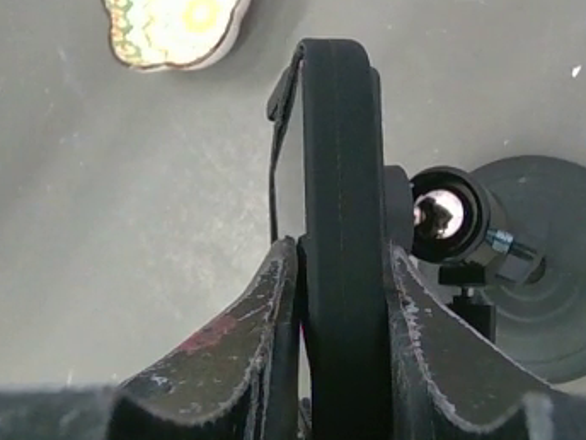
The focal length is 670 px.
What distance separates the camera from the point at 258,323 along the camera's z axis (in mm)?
101

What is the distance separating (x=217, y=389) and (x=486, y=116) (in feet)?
0.986

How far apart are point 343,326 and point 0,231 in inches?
16.31

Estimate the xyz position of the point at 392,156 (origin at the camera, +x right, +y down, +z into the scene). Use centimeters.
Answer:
(5.6, -3.5, 36.5)

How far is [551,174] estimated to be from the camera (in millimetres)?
325

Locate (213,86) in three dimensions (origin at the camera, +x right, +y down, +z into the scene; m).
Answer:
(-0.048, -0.083, 0.416)

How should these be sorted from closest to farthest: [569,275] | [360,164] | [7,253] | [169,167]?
[360,164] → [569,275] → [169,167] → [7,253]

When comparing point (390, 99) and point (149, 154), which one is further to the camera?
point (149, 154)

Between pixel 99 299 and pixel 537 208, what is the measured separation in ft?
0.881

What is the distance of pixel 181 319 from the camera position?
0.407m

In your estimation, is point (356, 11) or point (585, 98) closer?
point (585, 98)

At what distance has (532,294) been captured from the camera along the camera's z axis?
32.2 centimetres

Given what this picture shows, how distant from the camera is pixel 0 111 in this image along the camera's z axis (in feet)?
1.584

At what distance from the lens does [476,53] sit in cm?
35.2

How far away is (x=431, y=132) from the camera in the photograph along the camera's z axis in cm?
35.7

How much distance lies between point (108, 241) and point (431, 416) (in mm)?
390

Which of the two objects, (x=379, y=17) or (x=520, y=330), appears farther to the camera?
(x=379, y=17)

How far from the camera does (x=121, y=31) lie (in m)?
0.410

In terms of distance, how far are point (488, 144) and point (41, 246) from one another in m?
0.293

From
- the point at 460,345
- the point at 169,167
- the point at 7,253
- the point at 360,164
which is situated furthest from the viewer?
the point at 7,253

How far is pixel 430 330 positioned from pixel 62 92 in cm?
42.0

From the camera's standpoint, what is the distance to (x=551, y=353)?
0.318m

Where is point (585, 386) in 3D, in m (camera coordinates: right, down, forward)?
(0.141, 0.080, 0.314)
